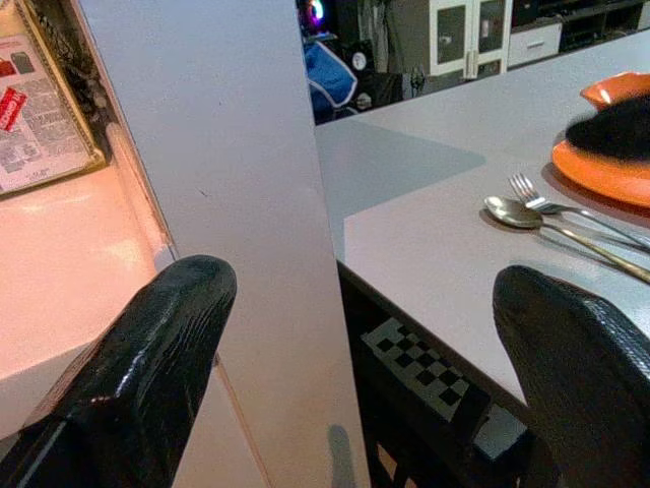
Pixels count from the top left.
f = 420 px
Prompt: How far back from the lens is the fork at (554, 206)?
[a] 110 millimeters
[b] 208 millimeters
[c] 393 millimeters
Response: c

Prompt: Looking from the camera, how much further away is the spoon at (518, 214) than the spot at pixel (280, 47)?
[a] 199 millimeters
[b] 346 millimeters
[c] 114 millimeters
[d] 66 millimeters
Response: a

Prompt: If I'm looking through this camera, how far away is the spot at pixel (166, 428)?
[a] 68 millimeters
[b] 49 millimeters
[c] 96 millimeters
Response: a

